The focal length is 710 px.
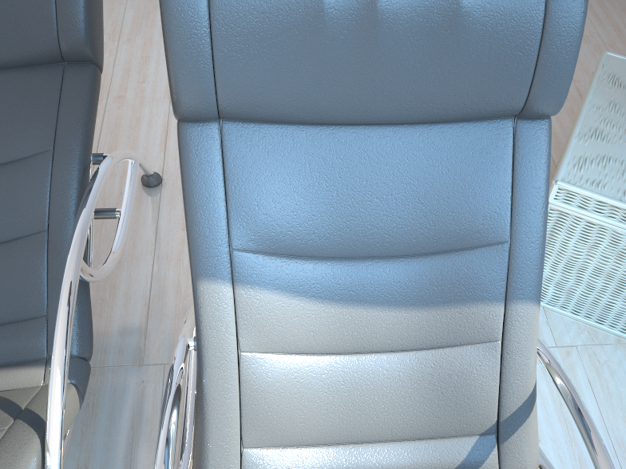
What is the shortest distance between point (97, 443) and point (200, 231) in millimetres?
908

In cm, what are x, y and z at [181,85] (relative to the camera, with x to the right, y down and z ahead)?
(-22, -25, 121)

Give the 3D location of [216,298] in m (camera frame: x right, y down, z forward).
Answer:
(-0.18, 0.12, 1.32)

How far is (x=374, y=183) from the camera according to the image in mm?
1351

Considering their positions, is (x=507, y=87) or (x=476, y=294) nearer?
(x=507, y=87)

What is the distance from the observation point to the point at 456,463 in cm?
144

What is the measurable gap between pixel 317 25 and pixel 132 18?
2.35 meters

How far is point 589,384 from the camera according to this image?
2.08 m

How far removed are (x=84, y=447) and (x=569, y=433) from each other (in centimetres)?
133

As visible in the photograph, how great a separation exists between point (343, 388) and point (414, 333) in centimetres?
18

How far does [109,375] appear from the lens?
80.6 inches

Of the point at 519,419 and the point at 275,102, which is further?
the point at 519,419

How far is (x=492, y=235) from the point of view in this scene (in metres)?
1.36

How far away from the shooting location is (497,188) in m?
1.35

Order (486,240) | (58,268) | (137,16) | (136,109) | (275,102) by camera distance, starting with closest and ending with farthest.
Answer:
(275,102)
(486,240)
(58,268)
(136,109)
(137,16)

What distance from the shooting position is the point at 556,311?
2246mm

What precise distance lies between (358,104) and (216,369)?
1.85 feet

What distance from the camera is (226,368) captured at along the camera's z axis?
4.42 ft

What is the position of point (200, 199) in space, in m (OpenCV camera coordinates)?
(-0.20, -0.06, 1.30)

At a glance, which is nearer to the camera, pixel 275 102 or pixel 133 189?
pixel 275 102

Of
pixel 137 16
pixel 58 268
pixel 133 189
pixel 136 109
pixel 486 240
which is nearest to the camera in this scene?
pixel 486 240

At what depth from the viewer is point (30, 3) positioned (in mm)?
1746

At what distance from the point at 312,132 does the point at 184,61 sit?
28 cm
